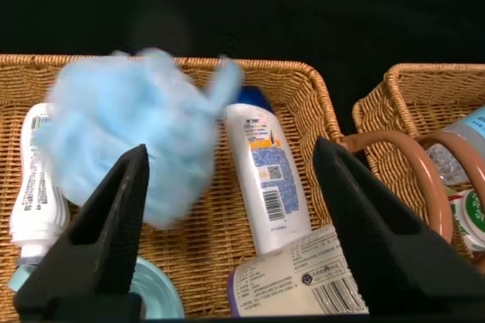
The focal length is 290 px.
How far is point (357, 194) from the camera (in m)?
0.091
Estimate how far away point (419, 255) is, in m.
0.070
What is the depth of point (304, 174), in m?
0.299
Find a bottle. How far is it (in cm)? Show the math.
Location: (268, 174)
Opposite edges: (237, 174), (292, 160)
Size in pixels = sqrt((292 - 237)**2 + (174 - 160)**2) = 57 px
True size ~ 5.3 cm
Distance from the camera = focal length * true size / size in pixels = 290 * 5.3 / 57 = 27.0 cm
